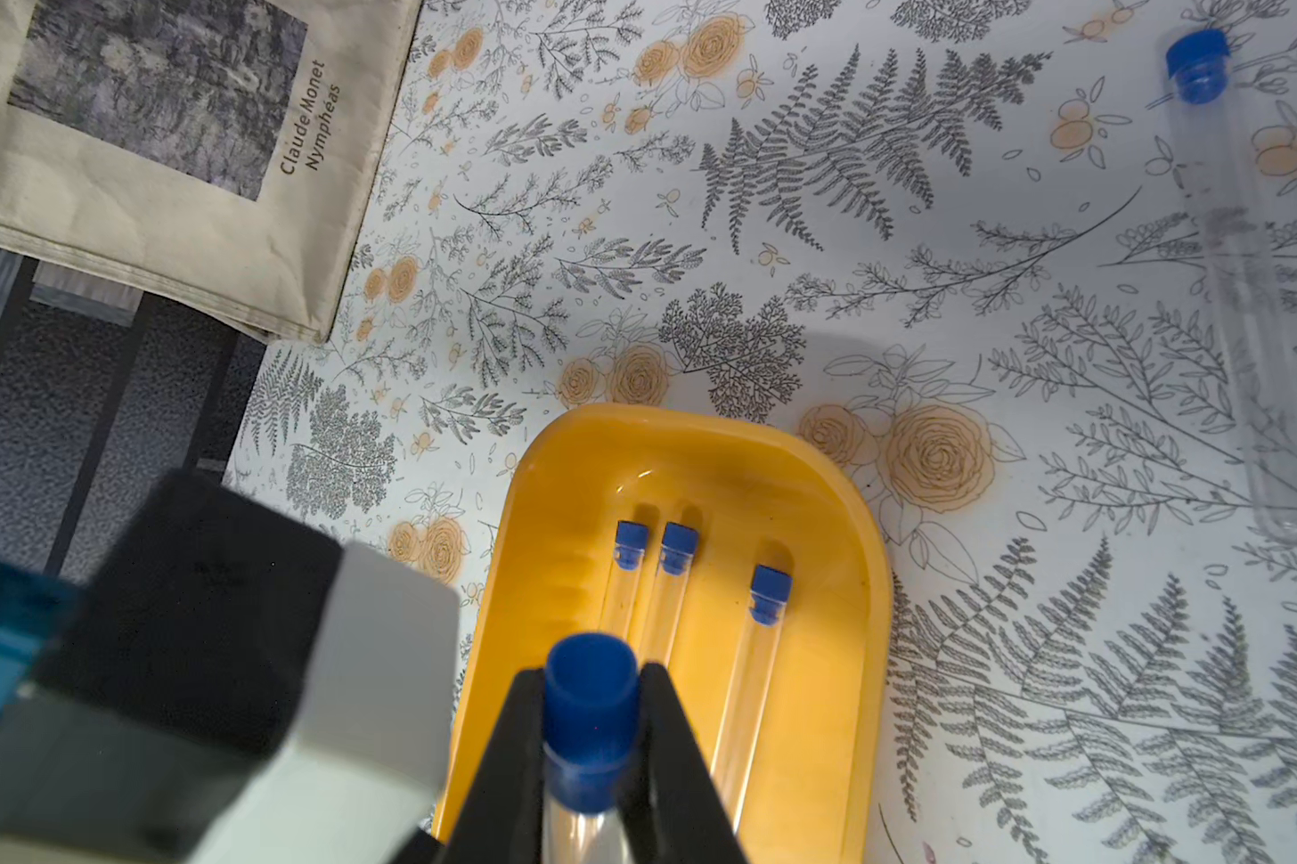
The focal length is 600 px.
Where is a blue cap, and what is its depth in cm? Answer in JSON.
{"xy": [588, 669], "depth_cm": 8.5}
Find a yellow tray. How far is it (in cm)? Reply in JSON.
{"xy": [641, 464], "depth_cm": 29.9}
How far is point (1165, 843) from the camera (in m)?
0.18
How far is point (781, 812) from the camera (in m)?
0.23
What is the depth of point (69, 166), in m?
0.45
